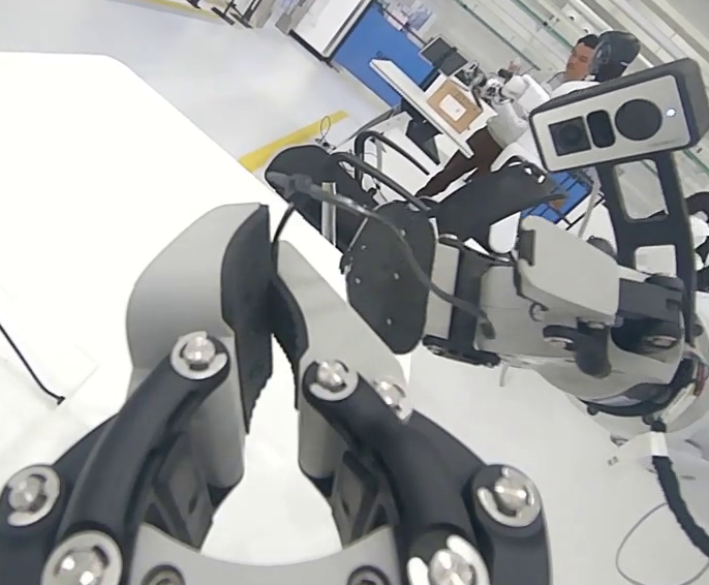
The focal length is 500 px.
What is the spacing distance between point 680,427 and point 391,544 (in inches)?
9.97

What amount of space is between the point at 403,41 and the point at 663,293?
5433mm

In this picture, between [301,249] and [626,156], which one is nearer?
[626,156]

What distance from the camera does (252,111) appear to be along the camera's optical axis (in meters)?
3.258

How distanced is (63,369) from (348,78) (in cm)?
569.2

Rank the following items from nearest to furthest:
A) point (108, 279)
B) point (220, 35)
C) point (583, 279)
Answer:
point (583, 279), point (108, 279), point (220, 35)

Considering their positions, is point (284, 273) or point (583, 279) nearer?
point (284, 273)

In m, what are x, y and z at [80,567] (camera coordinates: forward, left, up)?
(0.058, 0.033, -0.034)

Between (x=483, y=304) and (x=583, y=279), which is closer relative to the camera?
(x=583, y=279)

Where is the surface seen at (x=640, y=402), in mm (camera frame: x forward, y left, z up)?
(255, -131, -51)

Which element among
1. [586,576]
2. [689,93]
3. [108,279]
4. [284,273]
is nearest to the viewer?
[284,273]

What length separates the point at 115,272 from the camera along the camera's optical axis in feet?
1.244

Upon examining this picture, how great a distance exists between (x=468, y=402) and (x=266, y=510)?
239.3 cm

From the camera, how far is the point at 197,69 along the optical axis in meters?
3.011

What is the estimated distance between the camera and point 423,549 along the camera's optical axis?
6.9 centimetres

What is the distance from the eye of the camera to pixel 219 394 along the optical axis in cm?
8.7

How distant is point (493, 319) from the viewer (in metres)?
0.226

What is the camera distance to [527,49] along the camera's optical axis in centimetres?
545.2

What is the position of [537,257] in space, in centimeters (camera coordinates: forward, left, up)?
(17.9, -6.1, 1.2)

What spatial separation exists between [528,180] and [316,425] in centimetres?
145.0

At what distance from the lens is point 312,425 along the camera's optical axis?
0.303 ft

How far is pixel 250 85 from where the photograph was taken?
11.851 feet

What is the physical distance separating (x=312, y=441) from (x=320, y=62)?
582.7cm
